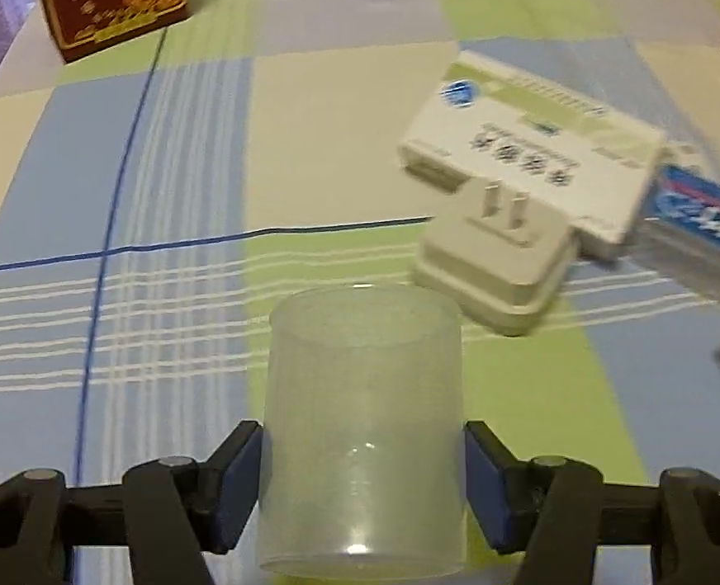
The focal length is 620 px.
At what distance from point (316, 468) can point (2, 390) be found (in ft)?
0.598

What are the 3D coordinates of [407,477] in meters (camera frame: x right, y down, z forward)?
(0.010, 0.040, 0.131)

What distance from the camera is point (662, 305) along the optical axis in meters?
0.265

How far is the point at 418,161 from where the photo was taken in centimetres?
30.7

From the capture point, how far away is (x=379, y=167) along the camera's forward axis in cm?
32.4

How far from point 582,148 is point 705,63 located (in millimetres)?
238

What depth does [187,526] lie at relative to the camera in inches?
3.17

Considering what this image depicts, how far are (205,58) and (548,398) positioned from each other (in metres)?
0.316

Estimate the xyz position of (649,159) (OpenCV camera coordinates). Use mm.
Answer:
(140, -64, 272)

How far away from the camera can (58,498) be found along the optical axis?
0.271ft

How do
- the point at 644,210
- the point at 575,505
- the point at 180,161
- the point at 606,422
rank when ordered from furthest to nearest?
the point at 180,161
the point at 644,210
the point at 606,422
the point at 575,505

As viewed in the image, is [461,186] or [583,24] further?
[583,24]

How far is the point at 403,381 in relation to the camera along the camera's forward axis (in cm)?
14.0

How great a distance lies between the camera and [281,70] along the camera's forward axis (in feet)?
1.266

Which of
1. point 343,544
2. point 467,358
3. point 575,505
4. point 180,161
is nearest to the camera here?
point 575,505

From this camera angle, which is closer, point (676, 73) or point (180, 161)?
point (180, 161)

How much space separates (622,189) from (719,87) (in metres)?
0.215

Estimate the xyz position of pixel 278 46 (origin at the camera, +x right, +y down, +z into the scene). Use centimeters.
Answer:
(-5.7, -17.1, 40.5)

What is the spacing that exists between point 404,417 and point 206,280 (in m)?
0.165

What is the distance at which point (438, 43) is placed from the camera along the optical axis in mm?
409

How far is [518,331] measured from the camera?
25.4cm

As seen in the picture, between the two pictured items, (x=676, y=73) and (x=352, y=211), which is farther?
(x=676, y=73)

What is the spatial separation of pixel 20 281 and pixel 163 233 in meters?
0.078
